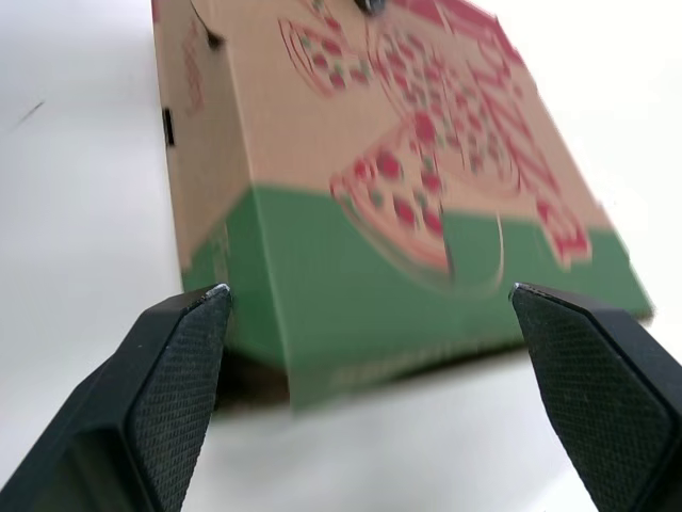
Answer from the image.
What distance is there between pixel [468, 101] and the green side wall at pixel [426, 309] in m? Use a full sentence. Between pixel [468, 101] and the green side wall at pixel [426, 309], the distance is 0.13 m.
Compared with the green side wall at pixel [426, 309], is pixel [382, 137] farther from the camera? Yes
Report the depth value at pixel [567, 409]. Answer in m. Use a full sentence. The depth of pixel [567, 409] is 0.08 m.
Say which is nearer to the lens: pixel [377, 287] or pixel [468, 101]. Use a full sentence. Of pixel [377, 287] and pixel [468, 101], the camera is closer to pixel [377, 287].
